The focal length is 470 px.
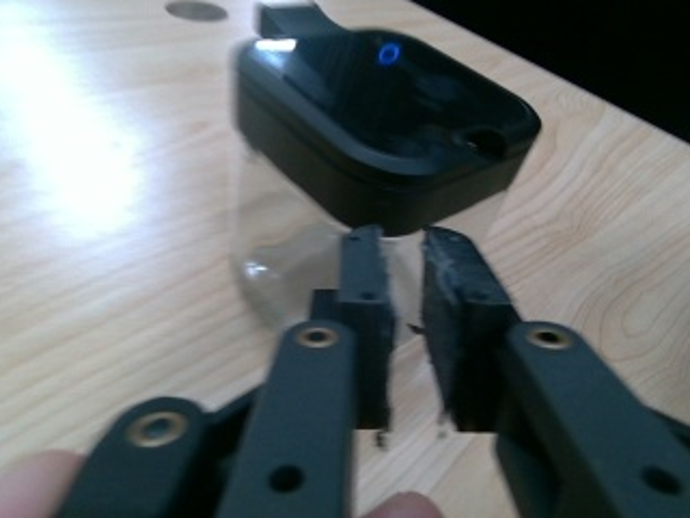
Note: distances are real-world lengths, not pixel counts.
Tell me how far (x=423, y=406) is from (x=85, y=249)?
0.462 feet

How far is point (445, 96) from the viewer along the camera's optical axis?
13.4cm

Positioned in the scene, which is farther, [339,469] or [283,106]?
[283,106]

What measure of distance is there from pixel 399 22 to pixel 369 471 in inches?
17.50

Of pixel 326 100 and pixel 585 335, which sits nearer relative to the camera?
pixel 326 100

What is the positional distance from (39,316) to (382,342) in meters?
0.136

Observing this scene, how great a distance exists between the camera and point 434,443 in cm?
15.0

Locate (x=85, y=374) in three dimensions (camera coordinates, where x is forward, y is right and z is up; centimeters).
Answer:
(14.7, -8.1, -3.6)

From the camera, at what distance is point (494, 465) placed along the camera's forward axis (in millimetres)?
149

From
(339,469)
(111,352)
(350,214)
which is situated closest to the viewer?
(339,469)

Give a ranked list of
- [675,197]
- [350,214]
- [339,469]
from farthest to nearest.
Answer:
[675,197] → [350,214] → [339,469]

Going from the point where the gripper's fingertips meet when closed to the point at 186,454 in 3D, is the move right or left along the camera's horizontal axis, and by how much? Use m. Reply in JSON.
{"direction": "left", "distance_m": 0.031}

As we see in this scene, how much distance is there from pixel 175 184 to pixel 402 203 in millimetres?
154

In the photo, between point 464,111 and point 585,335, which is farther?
point 585,335

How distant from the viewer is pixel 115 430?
0.200 feet

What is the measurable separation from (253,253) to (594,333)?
0.148 m

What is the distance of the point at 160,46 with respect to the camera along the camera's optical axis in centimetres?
32.4

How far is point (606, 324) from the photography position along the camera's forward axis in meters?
0.205

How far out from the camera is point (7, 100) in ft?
0.803

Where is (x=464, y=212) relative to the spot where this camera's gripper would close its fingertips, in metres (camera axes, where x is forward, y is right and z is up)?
(0.012, 0.020, 0.020)

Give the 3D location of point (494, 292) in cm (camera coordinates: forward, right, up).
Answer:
(7.9, 2.6, -0.6)

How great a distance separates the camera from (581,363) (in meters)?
0.066

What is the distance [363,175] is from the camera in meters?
0.109

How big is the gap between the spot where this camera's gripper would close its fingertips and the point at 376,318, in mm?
37

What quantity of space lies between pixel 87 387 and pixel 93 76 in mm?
211

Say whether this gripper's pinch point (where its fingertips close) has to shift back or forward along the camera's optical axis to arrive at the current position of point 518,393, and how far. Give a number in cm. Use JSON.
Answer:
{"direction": "back", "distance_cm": 4.5}

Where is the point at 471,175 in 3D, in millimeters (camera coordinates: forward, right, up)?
(110, 30, 20)
